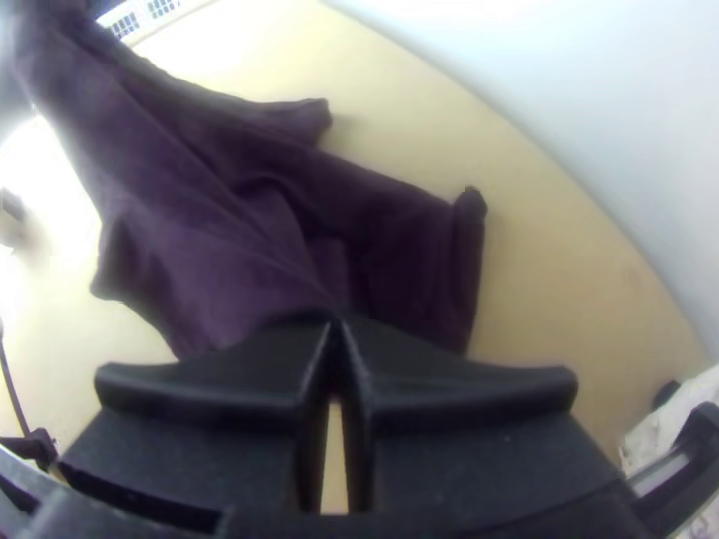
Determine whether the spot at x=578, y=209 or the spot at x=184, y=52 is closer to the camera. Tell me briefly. Looks like the spot at x=578, y=209.
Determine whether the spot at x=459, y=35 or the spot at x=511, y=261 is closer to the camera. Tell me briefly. Looks like the spot at x=511, y=261.
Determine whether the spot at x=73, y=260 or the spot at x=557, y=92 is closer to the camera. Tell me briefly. Looks like the spot at x=73, y=260.
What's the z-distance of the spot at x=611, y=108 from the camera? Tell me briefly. Depth: 336 millimetres.
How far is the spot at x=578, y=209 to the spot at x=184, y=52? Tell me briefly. Around 658 millimetres.
